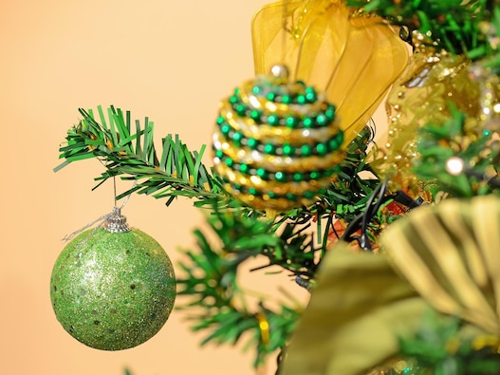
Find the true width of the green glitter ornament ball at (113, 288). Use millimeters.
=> 60mm
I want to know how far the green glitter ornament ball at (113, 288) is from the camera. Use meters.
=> 0.569m
